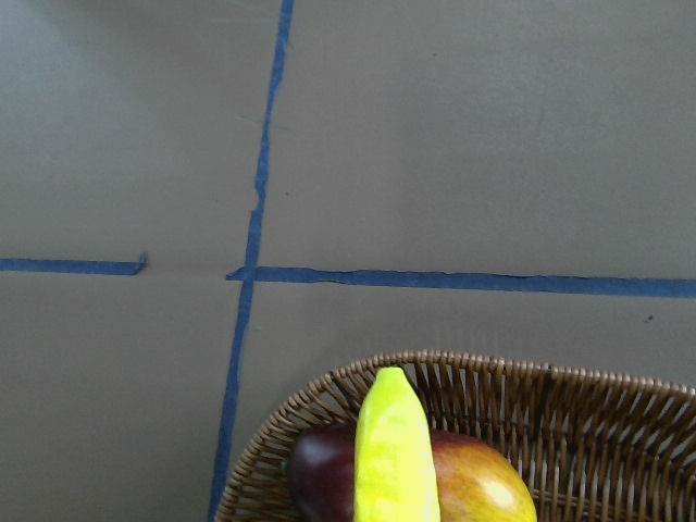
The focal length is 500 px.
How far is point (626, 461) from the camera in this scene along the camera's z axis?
25.3 centimetres

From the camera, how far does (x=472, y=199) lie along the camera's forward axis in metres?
0.315

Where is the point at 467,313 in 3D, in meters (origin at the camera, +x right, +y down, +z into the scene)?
(0.070, 0.032, 0.300)

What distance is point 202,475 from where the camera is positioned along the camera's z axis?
32.4 centimetres

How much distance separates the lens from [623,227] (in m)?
0.287

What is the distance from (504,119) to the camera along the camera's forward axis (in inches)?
12.63

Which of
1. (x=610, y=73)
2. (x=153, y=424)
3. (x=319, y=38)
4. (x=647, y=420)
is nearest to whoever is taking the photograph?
(x=647, y=420)

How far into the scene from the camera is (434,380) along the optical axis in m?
0.264

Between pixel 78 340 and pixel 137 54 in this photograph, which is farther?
pixel 137 54

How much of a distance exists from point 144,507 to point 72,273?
0.595 feet

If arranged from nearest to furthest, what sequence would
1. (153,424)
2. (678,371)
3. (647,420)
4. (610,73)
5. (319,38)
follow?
1. (647,420)
2. (678,371)
3. (610,73)
4. (153,424)
5. (319,38)

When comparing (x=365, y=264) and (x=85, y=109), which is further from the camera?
(x=85, y=109)

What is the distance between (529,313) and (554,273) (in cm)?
2.8

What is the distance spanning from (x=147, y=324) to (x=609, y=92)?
342 millimetres

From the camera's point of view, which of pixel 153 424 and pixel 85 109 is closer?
pixel 153 424

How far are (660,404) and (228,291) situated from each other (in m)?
0.259

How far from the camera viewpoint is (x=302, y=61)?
0.373m

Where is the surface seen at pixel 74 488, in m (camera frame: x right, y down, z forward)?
(-0.191, 0.159, 0.348)

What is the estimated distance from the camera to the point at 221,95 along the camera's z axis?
38.7 centimetres

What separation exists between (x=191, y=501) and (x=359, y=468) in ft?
0.569

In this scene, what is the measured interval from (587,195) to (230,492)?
263 mm

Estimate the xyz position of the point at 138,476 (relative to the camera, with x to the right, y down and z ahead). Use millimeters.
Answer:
(-141, 146, 337)

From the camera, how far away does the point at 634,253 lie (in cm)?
28.3
